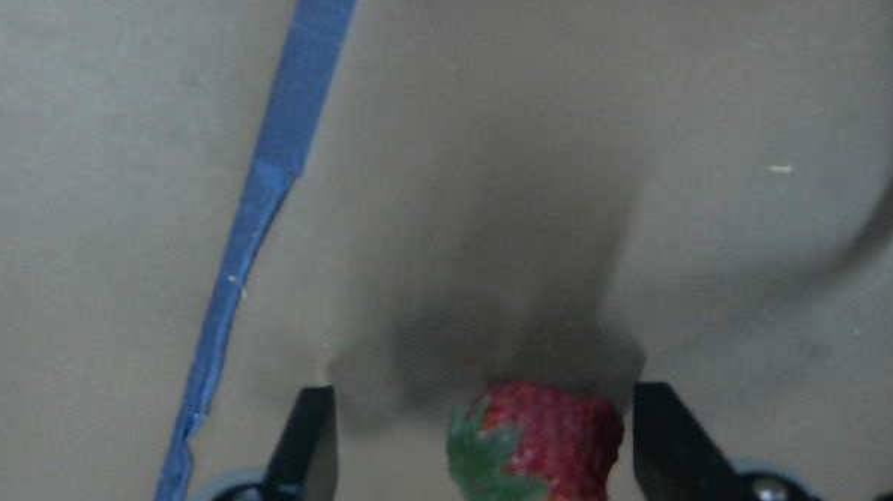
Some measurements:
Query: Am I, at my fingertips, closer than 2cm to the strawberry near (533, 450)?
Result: no
